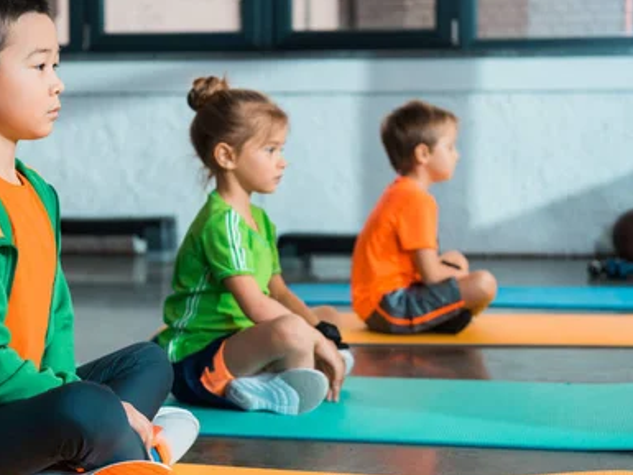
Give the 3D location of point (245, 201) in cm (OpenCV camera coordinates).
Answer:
(-14, -7, 248)

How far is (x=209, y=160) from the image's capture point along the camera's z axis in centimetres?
246

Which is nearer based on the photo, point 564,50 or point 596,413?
point 596,413

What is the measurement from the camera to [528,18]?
5.72 m

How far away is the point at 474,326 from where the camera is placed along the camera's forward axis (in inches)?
138

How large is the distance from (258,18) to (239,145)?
11.5 ft

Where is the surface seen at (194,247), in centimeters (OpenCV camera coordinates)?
(-24, 2, 242)

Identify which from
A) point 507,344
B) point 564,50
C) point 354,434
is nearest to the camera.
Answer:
point 354,434

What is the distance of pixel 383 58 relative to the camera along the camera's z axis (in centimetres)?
577

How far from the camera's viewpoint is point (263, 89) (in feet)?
19.3

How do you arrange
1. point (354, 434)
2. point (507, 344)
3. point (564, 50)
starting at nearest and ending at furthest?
point (354, 434), point (507, 344), point (564, 50)

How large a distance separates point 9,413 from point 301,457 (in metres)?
0.62

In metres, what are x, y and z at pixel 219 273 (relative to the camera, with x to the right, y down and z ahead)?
(-0.19, 0.07, 2.35)

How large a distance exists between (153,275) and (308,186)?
4.07 feet

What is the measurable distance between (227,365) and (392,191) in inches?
43.3

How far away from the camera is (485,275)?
3401 millimetres

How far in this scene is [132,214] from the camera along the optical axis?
6.01 m

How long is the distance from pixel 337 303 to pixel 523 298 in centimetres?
63

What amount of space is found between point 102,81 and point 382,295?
2990 mm

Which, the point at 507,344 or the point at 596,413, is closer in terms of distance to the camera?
the point at 596,413

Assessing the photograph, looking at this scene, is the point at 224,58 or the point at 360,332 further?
the point at 224,58

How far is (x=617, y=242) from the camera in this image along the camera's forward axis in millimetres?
5550

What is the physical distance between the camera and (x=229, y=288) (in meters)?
2.35
